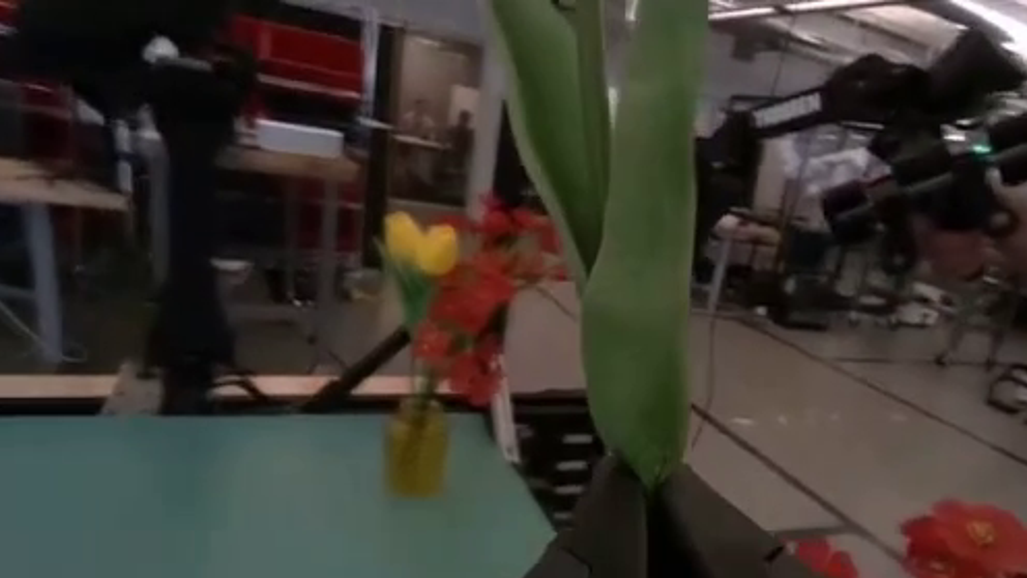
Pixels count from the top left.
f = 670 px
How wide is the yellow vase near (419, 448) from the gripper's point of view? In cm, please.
6.9 cm
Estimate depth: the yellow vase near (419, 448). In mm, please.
757 mm
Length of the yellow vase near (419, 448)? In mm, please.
116 mm
